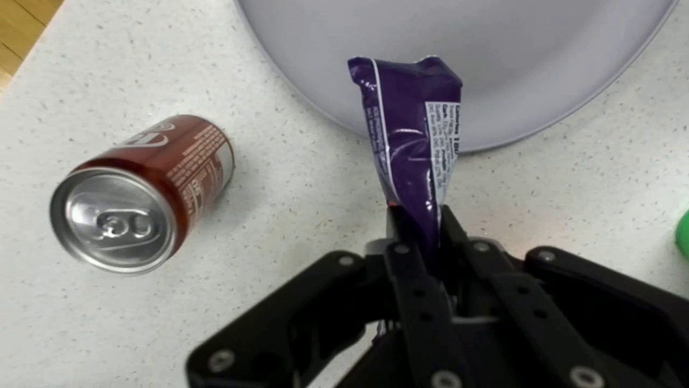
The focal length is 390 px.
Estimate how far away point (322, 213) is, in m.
0.288
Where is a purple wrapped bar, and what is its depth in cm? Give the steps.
Pixel: (407, 124)
Edge pixels: (375, 161), (458, 137)
Span in the image = √((458 - 375)² + (161 - 137)²) = 86 px
Physical span ≈ 3.3 cm
Depth = focal length × physical span / span in the image = 390 × 3.3 / 86 = 15.0 cm
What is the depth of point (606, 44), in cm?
24.0
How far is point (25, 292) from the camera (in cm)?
30.9
